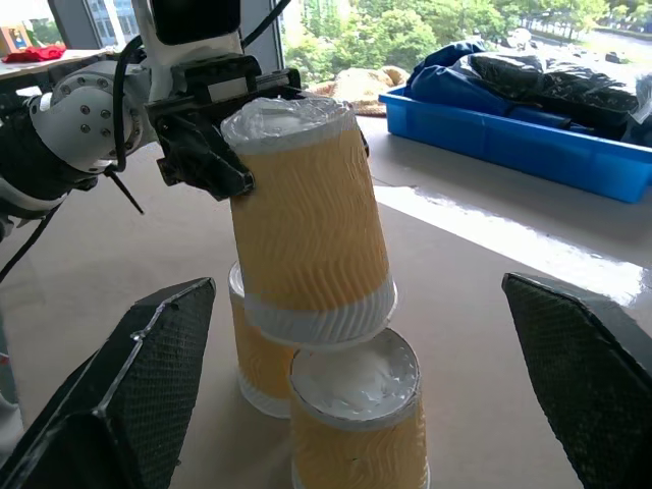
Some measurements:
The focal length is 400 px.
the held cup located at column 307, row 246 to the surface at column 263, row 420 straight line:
13.9 cm
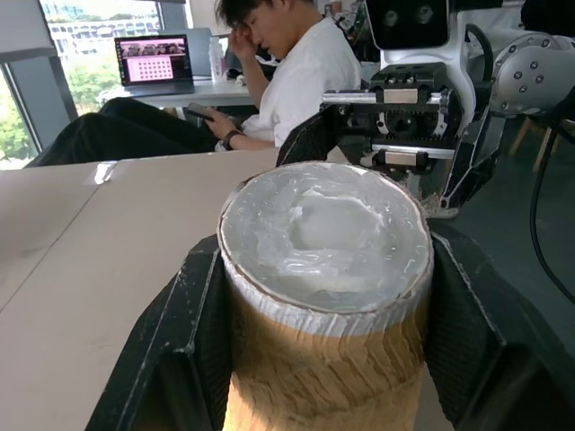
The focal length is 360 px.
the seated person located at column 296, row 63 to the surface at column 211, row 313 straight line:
92.8 cm
